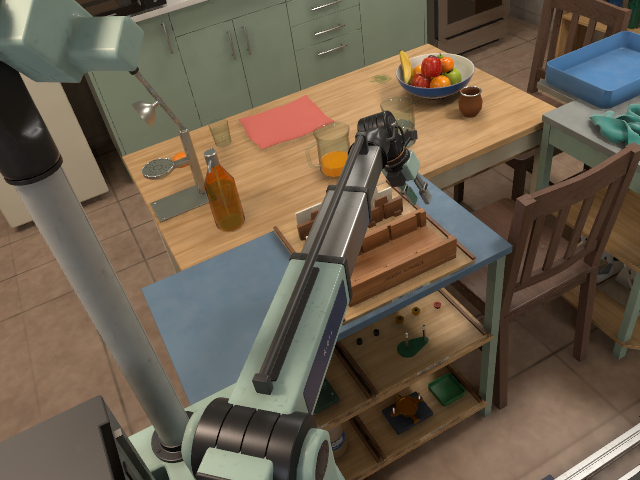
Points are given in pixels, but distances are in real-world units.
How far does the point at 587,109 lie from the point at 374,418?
1.250 m

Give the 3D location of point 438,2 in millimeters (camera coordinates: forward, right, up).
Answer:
(3774, 754, 1511)

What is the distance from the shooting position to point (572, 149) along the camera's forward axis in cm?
193.8

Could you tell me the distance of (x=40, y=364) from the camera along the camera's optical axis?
8.278 feet

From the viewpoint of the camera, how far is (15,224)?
10.613 feet

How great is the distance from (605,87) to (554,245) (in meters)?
0.732

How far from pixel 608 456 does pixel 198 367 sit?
4.383 ft

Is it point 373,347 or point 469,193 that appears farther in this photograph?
point 469,193

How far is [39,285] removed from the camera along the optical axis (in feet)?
9.563

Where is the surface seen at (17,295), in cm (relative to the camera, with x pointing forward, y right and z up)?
(288.1, -146.9, -27.0)

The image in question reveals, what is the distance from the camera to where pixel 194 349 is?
4.647ft

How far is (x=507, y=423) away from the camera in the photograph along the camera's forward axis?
203.0 cm

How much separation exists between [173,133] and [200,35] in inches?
22.80

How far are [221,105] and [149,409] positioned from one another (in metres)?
2.847

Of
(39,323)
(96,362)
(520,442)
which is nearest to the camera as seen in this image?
(520,442)

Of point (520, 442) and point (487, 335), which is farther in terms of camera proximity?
point (520, 442)

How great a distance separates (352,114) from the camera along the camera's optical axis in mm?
2237

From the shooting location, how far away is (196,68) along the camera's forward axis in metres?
3.303

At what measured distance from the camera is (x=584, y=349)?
2.143m

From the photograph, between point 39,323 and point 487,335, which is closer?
point 487,335

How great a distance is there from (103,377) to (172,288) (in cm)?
106.0

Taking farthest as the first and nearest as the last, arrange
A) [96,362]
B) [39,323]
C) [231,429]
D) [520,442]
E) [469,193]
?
[469,193] > [39,323] > [96,362] > [520,442] > [231,429]

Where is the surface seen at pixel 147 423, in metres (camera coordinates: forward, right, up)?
(2.227, -0.648, -0.689)
